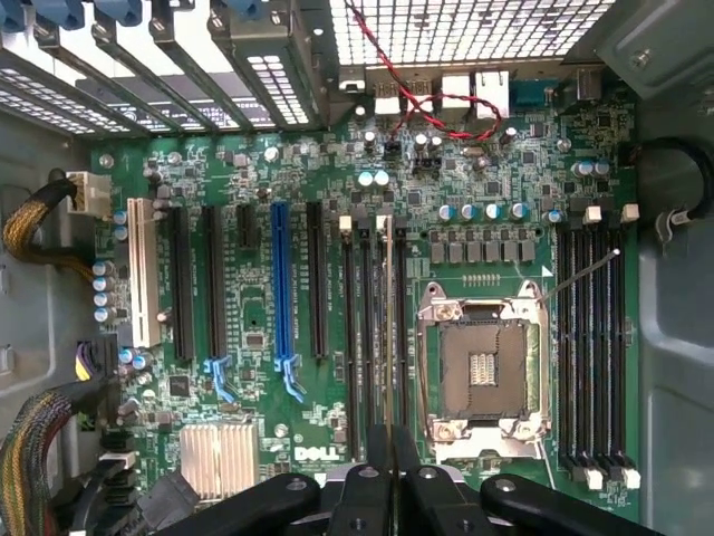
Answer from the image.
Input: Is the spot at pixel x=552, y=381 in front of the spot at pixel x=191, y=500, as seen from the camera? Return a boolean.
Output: false
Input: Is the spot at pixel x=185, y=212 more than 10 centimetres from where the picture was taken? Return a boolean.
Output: true
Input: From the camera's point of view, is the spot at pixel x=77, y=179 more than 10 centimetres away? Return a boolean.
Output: true
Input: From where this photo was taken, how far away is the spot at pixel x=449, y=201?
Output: The spot at pixel x=449, y=201 has a depth from the camera of 25.8 centimetres.
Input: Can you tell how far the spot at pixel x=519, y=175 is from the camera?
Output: The spot at pixel x=519, y=175 is at a depth of 25.6 centimetres.
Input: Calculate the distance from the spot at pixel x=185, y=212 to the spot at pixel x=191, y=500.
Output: Going straight from the spot at pixel x=185, y=212 to the spot at pixel x=191, y=500 covers 15.8 centimetres.
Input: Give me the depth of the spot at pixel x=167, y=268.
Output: The spot at pixel x=167, y=268 has a depth from the camera of 26.4 centimetres.
